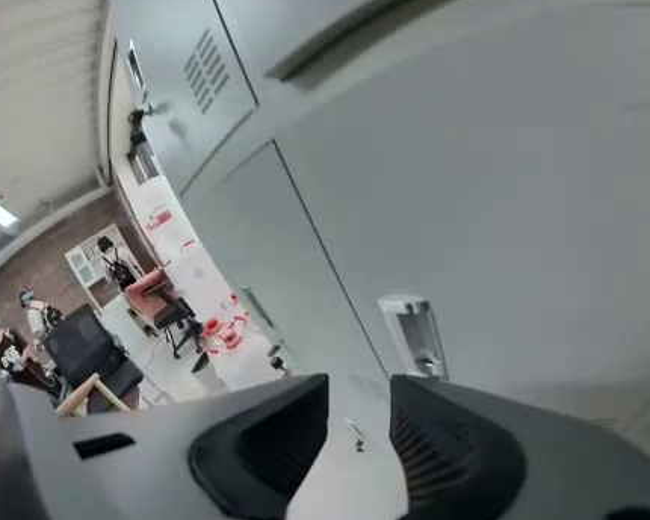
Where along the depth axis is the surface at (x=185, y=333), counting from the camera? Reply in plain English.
The distance from the camera to the surface at (x=185, y=333) is 230.6 cm.
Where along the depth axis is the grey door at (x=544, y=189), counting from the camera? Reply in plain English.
The distance from the camera to the grey door at (x=544, y=189) is 8.1 cm.
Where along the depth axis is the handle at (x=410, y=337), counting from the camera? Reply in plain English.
The distance from the camera to the handle at (x=410, y=337) is 19.7 cm.
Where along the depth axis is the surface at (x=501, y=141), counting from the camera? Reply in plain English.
The distance from the camera to the surface at (x=501, y=141) is 8.5 cm.
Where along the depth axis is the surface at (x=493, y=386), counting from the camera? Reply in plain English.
The distance from the camera to the surface at (x=493, y=386) is 16.8 cm.
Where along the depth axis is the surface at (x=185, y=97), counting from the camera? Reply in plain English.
The distance from the camera to the surface at (x=185, y=97) is 21.1 cm.
